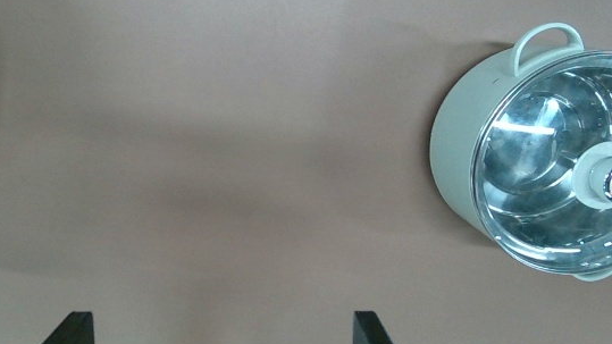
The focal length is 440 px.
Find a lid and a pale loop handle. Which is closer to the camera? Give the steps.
Lid: pixel (542, 161), depth ~ 56.0 cm
Pale loop handle: pixel (575, 44), depth ~ 45.0 cm
Compare the depths: 45.0 < 56.0
Answer: pale loop handle
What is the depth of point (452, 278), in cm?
64.3
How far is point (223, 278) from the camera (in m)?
0.641
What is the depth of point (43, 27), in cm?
55.3
